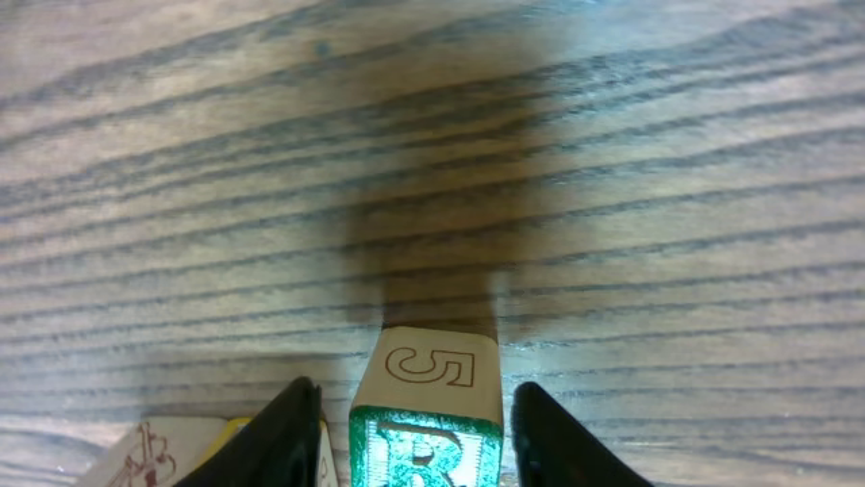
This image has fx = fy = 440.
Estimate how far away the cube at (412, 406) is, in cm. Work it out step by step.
True size ~ 3.0 cm
Edge pixels: (353, 406), (502, 406)
Size in pixels = 502 - 353 = 149 px
Distance from the camera = focal length * true size / size in pixels = 440 * 3.0 / 149 = 8.9 cm
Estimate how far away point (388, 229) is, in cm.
10.4
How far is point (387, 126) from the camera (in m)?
0.096
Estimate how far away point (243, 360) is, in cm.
12.1
